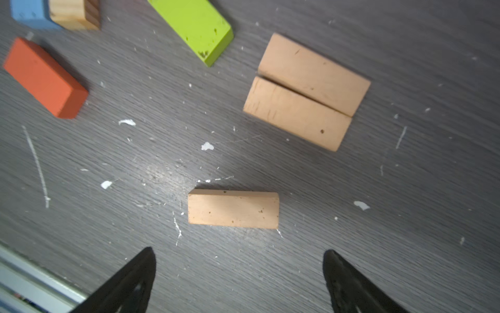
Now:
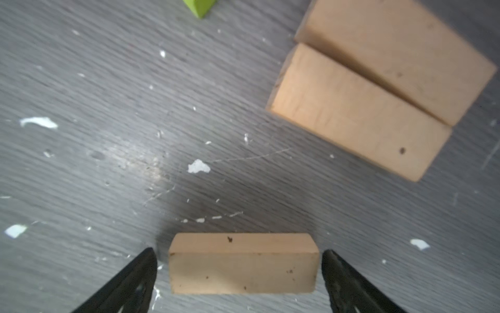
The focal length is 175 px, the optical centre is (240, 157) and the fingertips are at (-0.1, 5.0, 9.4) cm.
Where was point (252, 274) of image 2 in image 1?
[237, 212]
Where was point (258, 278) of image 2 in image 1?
[241, 215]
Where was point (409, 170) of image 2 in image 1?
[329, 143]
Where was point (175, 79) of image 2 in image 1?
[196, 98]
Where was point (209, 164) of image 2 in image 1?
[213, 145]
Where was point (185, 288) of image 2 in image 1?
[196, 219]
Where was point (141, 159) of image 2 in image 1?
[176, 142]
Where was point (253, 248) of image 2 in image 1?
[237, 195]
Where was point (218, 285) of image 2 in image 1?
[216, 218]
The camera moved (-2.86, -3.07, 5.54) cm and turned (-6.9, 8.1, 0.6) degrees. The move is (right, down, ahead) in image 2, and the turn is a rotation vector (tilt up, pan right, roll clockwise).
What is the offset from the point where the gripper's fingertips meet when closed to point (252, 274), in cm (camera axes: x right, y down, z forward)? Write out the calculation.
Match in image 1: (237, 212)
Lens distortion: small
Corrected for the turn = (237, 212) rotated by (6.9, -8.1, -0.6) degrees = (213, 190)
Parallax in y = 190 − 274 = -84 px
Pixels from centre = 190 − 157 = 33 px
Depth = (focal length × move down − pixels from centre × move ahead) ÷ parallax = (175 × (-3.07) − 33 × 5.54) ÷ (-84) = (-537.25 − 182.82) ÷ (-84) = -720.07 ÷ (-84) = 8.6 cm
Right of the camera ≈ 0.6 cm
Down from the camera ≈ 5.4 cm
Offset = (right, down, depth) − fingertips = (0.6, 5.4, 8.6) − (-0.1, 5.0, 9.4) = (0.7, 0.4, -0.8) cm
Between the fingers? yes
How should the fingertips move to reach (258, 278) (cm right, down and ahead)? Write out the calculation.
Match in image 1: (241, 215)
Lens distortion: small
Corrected for the turn = (241, 215) rotated by (6.9, -8.1, -0.6) degrees = (217, 193)
Parallax in y = 193 − 278 = -85 px
Pixels from centre = 193 − 157 = 36 px
Depth = (focal length × move down − pixels from centre × move ahead) ÷ parallax = (175 × (-3.07) − 36 × 5.54) ÷ (-85) = (-537.25 − 199.44) ÷ (-85) = -736.69 ÷ (-85) = 8.7 cm
Right of the camera ≈ 0.9 cm
Down from the camera ≈ 5.6 cm
Offset = (right, down, depth) − fingertips = (0.9, 5.6, 8.7) − (-0.1, 5.0, 9.4) = (1.0, 0.6, -0.7) cm
Between the fingers? yes
